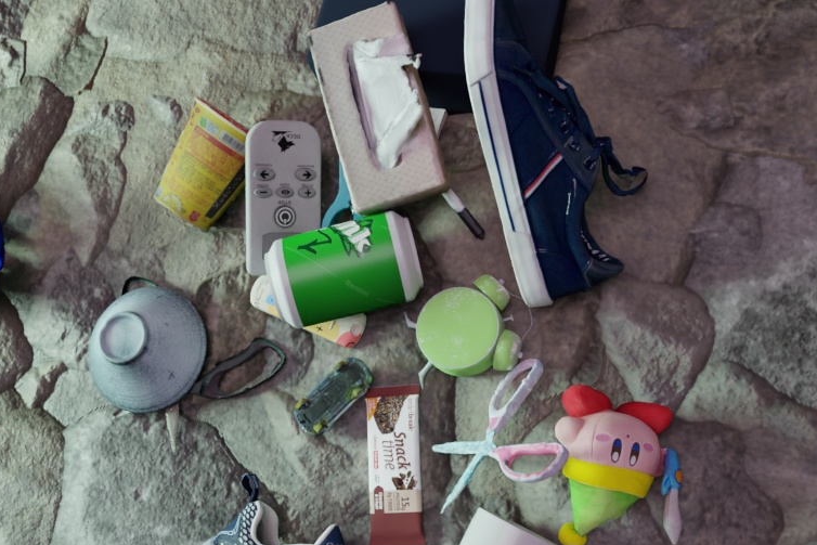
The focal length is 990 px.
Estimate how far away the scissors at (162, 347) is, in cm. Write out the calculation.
Edge pixels: (123, 283), (275, 375)
Actual span across the line of sight ≈ 18.7 cm
Span in the image = √((275 − 123)² + (375 − 283)²) = 178 px
Depth = focal length × actual span / span in the image = 990 × 18.7 / 178 = 104.0 cm
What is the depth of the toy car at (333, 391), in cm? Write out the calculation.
Edge pixels: (301, 428), (366, 364)
Actual span across the line of sight ≈ 9.0 cm
Span in the image = √((366 − 301)² + (428 − 364)²) = 91 px
Depth = focal length × actual span / span in the image = 990 × 9.0 / 91 = 97.9 cm
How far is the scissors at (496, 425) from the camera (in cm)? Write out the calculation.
Edge pixels: (446, 497), (567, 458)
Actual span across the line of sight ≈ 11.4 cm
Span in the image = √((567 − 446)² + (497 − 458)²) = 127 px
Depth = focal length × actual span / span in the image = 990 × 11.4 / 127 = 88.9 cm
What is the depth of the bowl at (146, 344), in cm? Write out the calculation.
Edge pixels: (143, 278), (143, 413)
Actual span across the line of sight ≈ 13.9 cm
Span in the image = 413 − 278 = 135 px
Depth = focal length × actual span / span in the image = 990 × 13.9 / 135 = 101.9 cm
